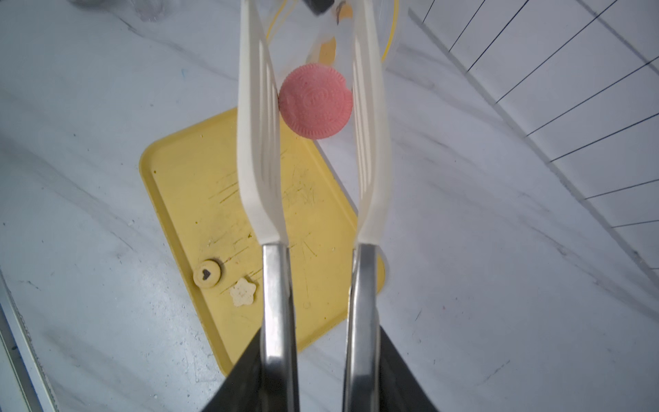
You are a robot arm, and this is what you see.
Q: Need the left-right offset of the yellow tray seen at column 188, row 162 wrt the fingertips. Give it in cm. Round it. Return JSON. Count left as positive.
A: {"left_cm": 18}
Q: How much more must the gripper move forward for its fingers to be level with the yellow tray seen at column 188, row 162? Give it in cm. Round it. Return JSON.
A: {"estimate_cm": 24}
